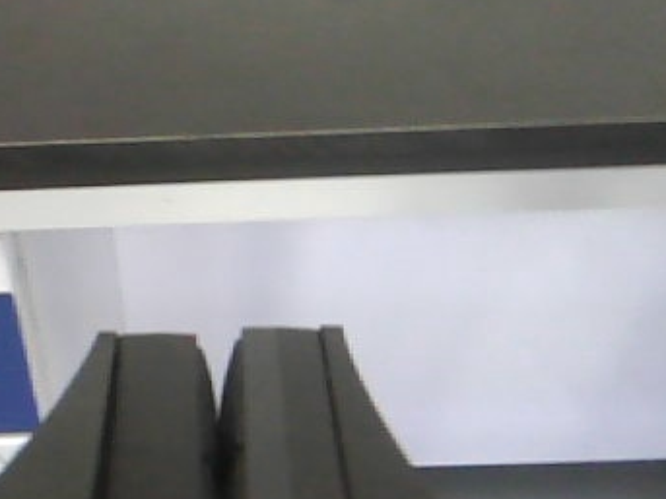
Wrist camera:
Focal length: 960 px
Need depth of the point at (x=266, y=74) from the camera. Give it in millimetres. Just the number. 419
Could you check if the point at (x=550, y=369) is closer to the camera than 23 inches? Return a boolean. False
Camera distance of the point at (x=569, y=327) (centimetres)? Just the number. 106.3
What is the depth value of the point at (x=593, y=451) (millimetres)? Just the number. 1197
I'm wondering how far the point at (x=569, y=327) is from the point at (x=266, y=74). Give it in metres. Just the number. 0.719
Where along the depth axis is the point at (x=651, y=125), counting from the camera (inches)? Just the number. 15.9
